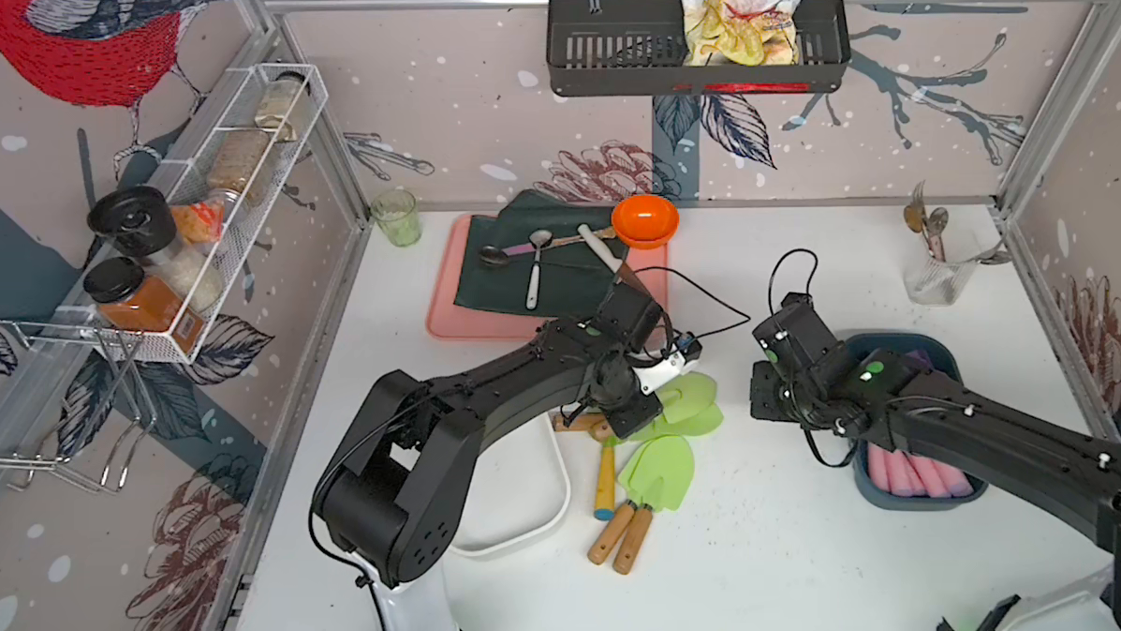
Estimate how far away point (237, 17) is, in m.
0.945
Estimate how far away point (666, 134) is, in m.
1.189
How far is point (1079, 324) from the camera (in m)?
1.089
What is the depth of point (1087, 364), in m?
1.063
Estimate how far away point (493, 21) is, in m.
1.025
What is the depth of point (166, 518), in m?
0.793
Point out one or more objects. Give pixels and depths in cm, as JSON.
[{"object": "clear glass with cutlery", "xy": [931, 278], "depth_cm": 104.2}, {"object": "metal spoon white handle", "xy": [539, 239], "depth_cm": 117.1}, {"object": "orange spice jar", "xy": [125, 294], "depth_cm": 60.0}, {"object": "orange plastic bowl", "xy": [641, 219], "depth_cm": 117.1}, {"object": "small green glass cup", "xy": [398, 209], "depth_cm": 117.9}, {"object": "black lid spice jar", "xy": [143, 220], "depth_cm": 63.0}]
